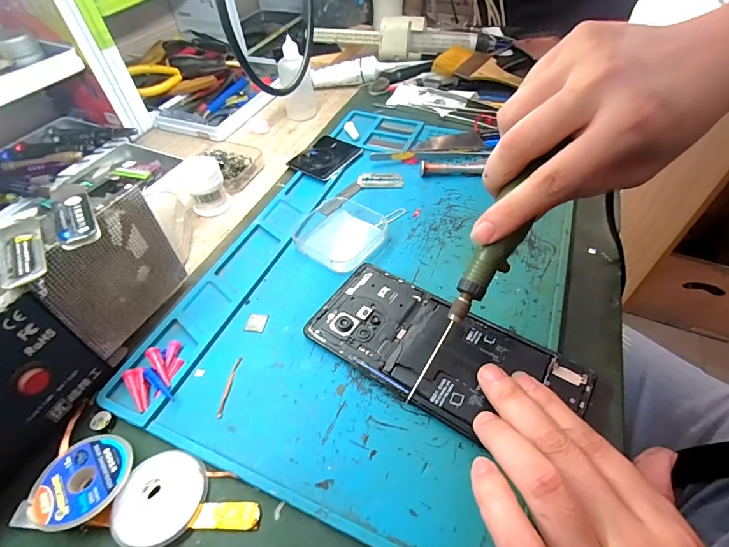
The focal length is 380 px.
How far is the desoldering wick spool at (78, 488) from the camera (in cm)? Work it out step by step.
Edges: (33, 529), (124, 439)
True span across the line of sight ~ 6.5 cm
Span in pixels = sqrt((124 - 33)**2 + (529 - 439)**2) = 128 px
Depth = focal length * true span / span in pixels = 380 * 6.5 / 128 = 19.3 cm
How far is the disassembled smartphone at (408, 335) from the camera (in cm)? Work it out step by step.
Edges: (332, 294), (584, 414)
True span across the line of sight ~ 17.1 cm
Span in pixels = sqrt((584 - 332)**2 + (414 - 294)**2) = 279 px
Depth = focal length * true span / span in pixels = 380 * 17.1 / 279 = 23.3 cm
